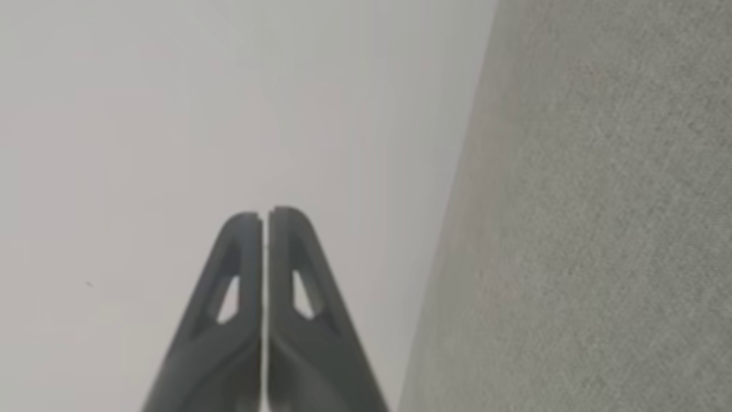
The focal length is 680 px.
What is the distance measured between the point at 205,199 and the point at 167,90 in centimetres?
12.2

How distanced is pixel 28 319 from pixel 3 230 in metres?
0.110

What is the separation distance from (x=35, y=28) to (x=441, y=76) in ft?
1.176

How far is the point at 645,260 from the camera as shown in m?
0.259

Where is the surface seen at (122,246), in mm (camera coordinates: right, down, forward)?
(-244, 42, 675)

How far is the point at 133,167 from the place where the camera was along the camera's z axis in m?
0.624

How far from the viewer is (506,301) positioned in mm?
389

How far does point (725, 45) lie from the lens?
0.213 m

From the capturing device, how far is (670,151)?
24.0 centimetres

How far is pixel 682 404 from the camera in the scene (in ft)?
0.805

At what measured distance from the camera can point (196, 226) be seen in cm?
67.5

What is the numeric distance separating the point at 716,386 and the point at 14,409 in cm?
73.7

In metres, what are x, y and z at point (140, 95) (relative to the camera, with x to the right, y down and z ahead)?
(-0.199, -0.097, 0.584)

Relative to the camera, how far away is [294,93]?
0.613 metres

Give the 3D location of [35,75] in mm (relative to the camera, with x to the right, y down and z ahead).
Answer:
(-285, -110, 552)

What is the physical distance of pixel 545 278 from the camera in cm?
33.9

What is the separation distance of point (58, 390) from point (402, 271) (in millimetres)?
398
